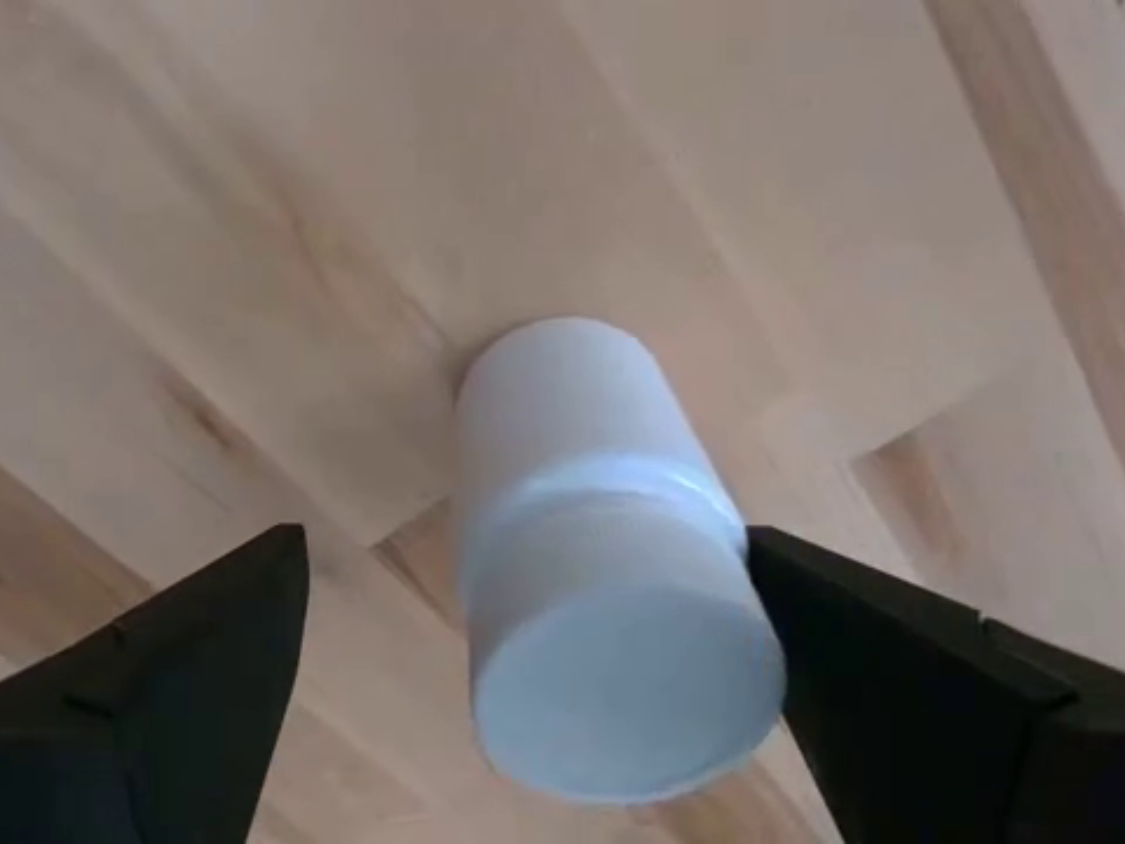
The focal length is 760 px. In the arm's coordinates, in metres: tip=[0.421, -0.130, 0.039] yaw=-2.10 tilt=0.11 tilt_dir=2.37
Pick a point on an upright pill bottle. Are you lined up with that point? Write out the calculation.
Upright pill bottle: pixel (603, 563)
Spot straight below the gripper: (532, 553)
Offset right in the image ≈ 0.006 m
Offset up in the image ≈ 0.016 m
Image right, in the arm's axes = (cos(yaw), sin(yaw)) = (cos(-2.10), sin(-2.10)) = (-0.505, -0.863)
Image up, in the arm's axes = (-sin(yaw), cos(yaw)) = (0.863, -0.505)
Move = offset right · image right + offset up · image up = 0.006 · (-0.505, -0.863) + 0.016 · (0.863, -0.505) = (0.011, -0.013) m
New position = tip + move = (0.421, -0.130) + (0.011, -0.013) = (0.432, -0.143) m
Length of the move = √(0.011² + (-0.013)²) = 0.017 m
Lined up (within 0.02 m)? 0.017 < 0.02, so yes
